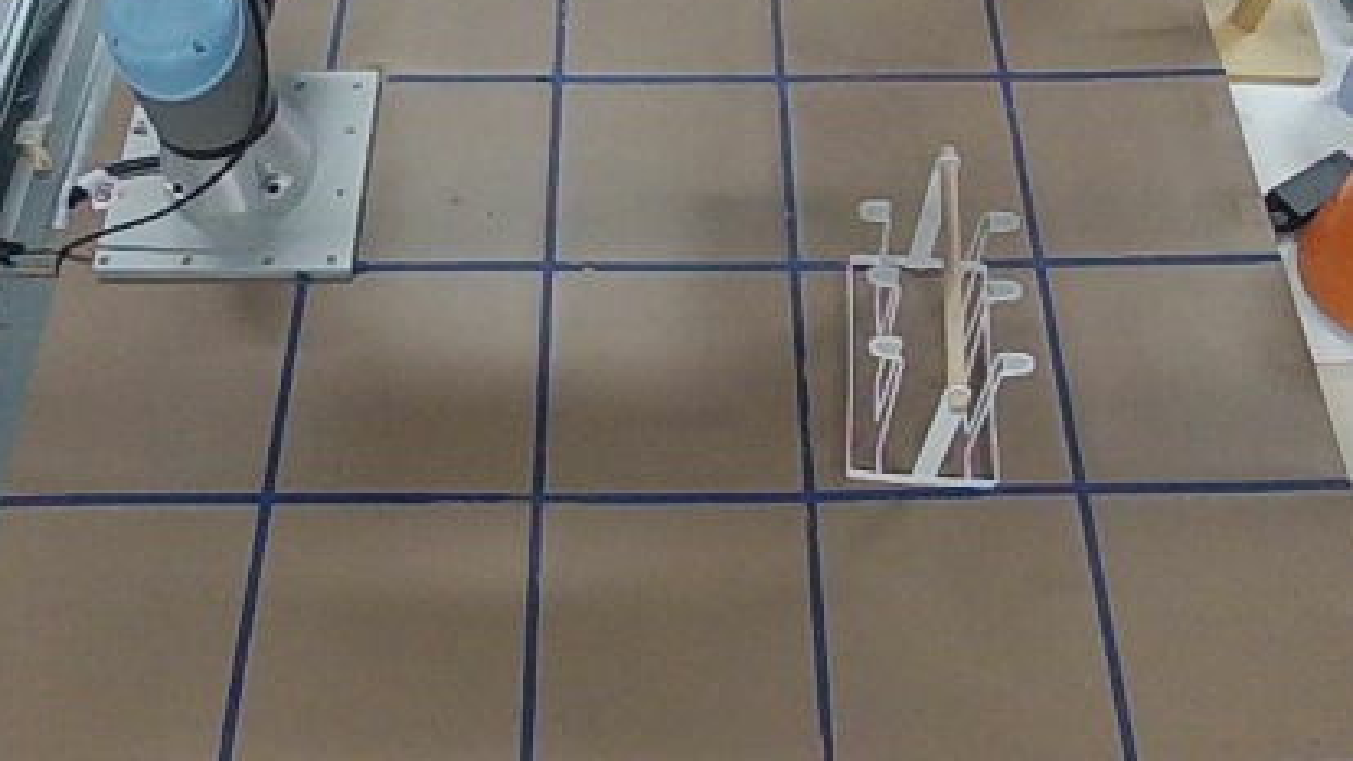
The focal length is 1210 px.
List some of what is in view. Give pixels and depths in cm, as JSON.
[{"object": "white wire cup rack", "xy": [919, 360], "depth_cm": 111.8}]
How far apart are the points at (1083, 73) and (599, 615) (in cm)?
77.6
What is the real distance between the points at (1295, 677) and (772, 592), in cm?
42.7
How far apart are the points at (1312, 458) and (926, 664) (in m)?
0.40
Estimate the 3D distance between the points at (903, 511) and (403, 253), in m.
0.54
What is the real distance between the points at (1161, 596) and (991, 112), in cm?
52.3
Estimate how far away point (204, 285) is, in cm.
117.0
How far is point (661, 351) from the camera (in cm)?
113.5
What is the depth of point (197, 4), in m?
1.03
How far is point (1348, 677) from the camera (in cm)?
97.8
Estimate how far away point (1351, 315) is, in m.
1.20
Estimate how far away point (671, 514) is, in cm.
105.5
